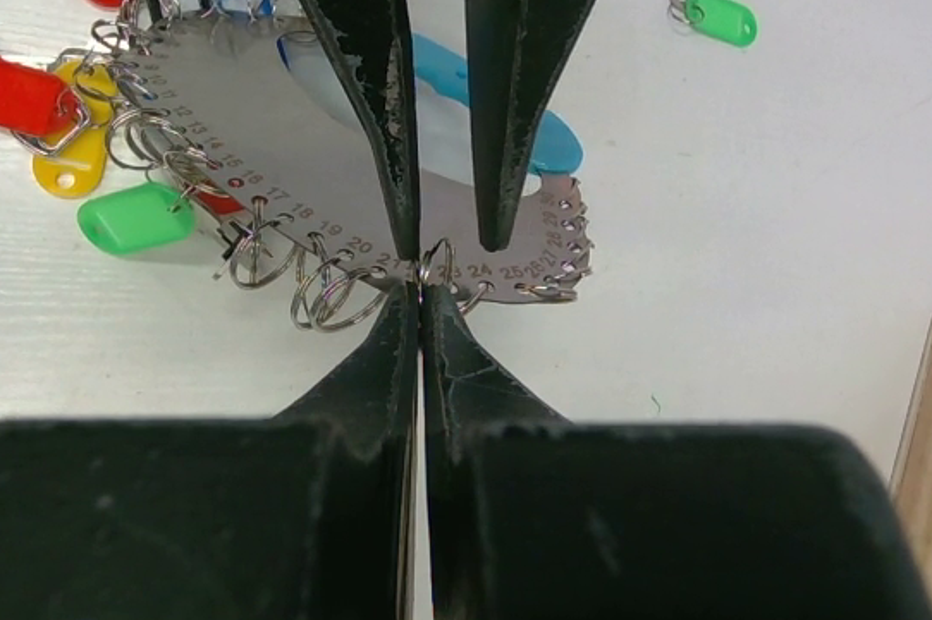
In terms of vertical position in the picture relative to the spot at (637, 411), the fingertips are further up.
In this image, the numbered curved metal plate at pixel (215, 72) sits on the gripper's left.
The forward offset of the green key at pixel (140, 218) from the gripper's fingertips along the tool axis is 6.2 cm.
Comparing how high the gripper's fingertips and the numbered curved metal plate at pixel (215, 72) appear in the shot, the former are lower.
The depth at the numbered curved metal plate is 23.3 cm.
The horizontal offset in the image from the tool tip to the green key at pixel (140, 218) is 9.6 cm to the left.
